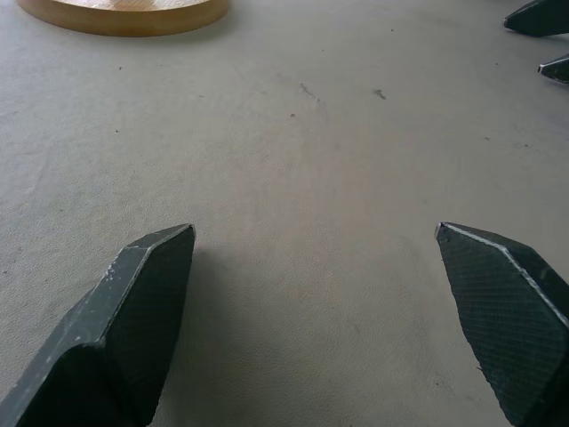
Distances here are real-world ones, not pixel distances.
pixel (407, 167) → pixel (156, 213) length = 98 millimetres
viewer distance to pixel (259, 133) = 144 millimetres
distance between pixel (178, 337) and pixel (472, 325) = 72 millimetres
